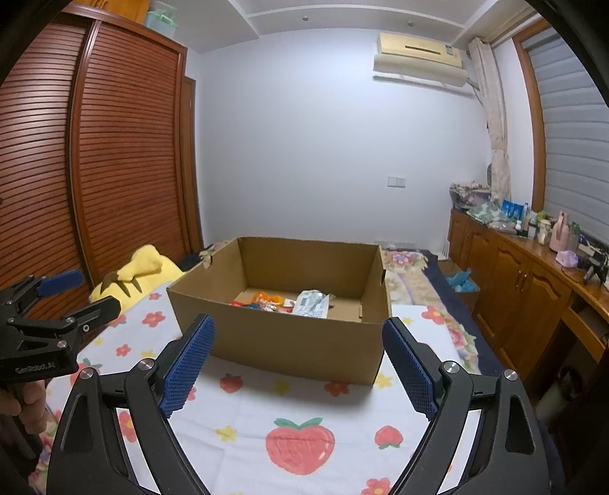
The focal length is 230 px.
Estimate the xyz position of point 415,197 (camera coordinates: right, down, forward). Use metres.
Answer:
(1.071, -0.500, 1.921)

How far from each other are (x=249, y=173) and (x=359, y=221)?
3.711 ft

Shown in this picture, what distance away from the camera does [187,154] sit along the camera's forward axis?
6.345 ft

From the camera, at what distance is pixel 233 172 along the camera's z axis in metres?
2.14

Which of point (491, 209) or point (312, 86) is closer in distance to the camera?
point (491, 209)

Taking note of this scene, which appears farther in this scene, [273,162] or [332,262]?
[273,162]

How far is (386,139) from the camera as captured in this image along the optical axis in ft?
5.87

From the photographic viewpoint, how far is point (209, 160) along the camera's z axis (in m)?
2.13

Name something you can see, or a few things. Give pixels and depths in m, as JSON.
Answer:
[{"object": "white packet", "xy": [313, 303], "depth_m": 0.419}]

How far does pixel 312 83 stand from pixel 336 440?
2.30 m

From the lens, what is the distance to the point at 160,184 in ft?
3.46

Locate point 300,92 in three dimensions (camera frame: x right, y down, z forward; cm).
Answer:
(1.4, -143.3, 176.2)

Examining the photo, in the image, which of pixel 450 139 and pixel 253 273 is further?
pixel 450 139

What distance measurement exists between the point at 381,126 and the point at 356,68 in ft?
1.99

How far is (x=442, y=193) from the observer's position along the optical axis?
1847 mm

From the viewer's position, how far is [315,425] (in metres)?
0.23

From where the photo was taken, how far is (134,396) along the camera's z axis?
2.08 inches

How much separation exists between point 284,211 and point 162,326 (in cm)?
188.1
